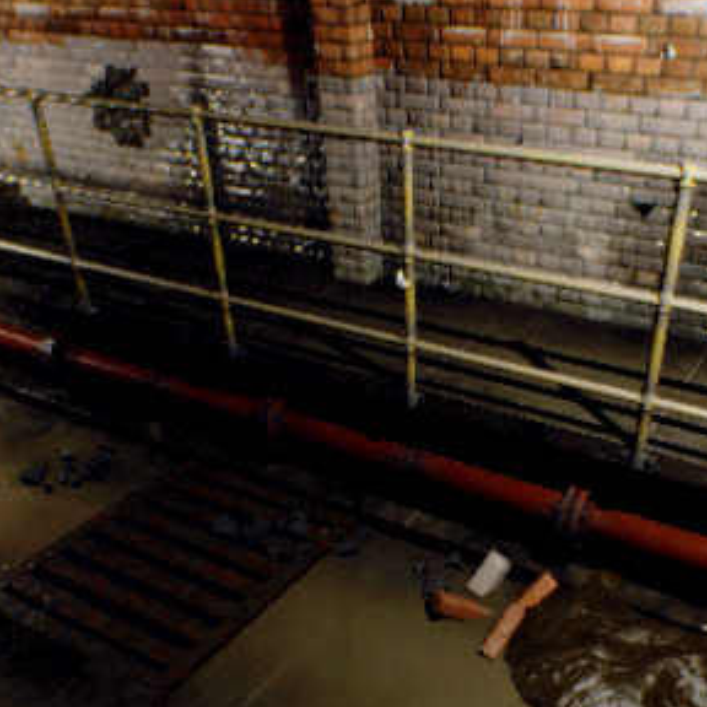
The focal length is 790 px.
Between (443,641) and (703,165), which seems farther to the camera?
(703,165)

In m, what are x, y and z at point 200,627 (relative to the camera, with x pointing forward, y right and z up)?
(3.96, -0.78, -1.42)

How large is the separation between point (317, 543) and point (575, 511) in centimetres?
154

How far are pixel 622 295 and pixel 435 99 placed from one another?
2.27 meters

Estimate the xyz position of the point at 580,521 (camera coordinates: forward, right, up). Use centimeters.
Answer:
(381, 116, -86)

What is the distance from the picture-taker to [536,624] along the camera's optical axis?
3.75 metres

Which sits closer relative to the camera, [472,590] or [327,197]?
[472,590]

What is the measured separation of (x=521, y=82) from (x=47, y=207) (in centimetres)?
472

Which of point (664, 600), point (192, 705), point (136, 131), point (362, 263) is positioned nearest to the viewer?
point (192, 705)

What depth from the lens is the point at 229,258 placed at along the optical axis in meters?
6.32

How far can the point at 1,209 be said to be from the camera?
777cm

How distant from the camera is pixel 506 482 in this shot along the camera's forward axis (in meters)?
4.16

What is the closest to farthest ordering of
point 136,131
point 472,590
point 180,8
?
point 472,590
point 180,8
point 136,131

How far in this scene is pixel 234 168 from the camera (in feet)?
20.7

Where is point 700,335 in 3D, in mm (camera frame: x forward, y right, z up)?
(4591, 2092, 94)

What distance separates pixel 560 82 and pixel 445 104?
2.48 ft

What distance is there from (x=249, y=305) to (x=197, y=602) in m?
1.68

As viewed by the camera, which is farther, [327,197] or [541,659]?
[327,197]

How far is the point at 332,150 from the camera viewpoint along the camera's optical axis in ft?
17.9

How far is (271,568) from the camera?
437 centimetres

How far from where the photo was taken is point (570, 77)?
15.0 ft

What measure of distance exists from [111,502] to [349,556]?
1660 mm

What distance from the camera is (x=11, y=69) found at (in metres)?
7.33
